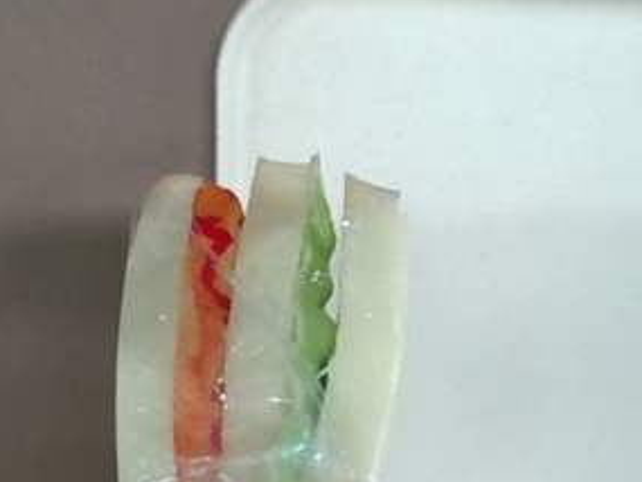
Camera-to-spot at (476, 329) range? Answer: roughly 30.9 centimeters
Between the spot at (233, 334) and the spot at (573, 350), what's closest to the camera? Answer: the spot at (233, 334)
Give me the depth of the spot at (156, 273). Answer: roughly 15.6 centimeters
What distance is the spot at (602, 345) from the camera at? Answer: roughly 30.8 centimeters
